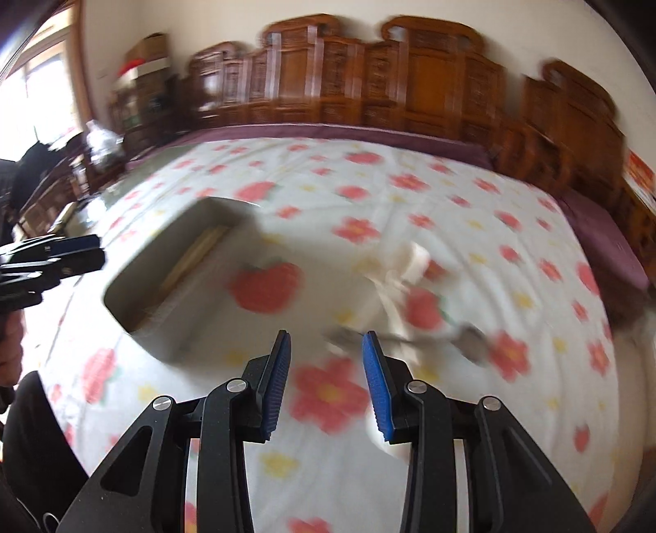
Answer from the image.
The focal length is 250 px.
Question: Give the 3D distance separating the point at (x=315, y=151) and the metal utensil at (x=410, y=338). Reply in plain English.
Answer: From the point at (x=315, y=151) to the metal utensil at (x=410, y=338) it is 48.8 cm.

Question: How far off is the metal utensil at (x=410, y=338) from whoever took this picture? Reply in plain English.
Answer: Looking through the camera, the metal utensil at (x=410, y=338) is about 22.2 cm away.

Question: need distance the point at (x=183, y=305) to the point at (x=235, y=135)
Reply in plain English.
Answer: The direct distance between the point at (x=183, y=305) and the point at (x=235, y=135) works out to 123.8 cm.

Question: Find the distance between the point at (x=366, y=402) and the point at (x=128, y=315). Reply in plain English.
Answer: From the point at (x=366, y=402) to the point at (x=128, y=315) it is 29.7 cm.

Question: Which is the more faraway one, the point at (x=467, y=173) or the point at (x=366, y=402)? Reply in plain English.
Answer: Of the two, the point at (x=467, y=173) and the point at (x=366, y=402), the farther is the point at (x=467, y=173).

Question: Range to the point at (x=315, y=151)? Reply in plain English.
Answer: From the lens, the point at (x=315, y=151) is about 54.3 cm away.

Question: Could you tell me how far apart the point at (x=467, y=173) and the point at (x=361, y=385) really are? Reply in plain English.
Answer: The distance from the point at (x=467, y=173) to the point at (x=361, y=385) is 49.8 cm.

